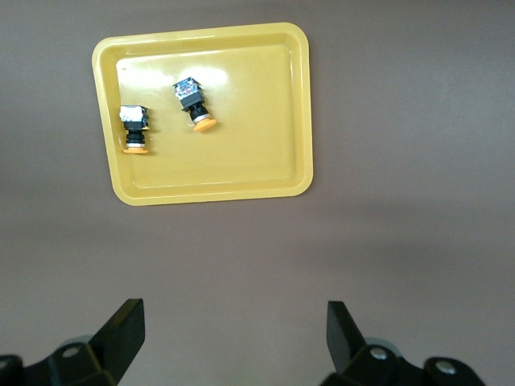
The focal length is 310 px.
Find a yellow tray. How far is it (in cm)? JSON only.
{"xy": [251, 68], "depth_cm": 50.3}
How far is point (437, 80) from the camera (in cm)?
49.7
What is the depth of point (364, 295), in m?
0.575
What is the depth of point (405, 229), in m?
0.548
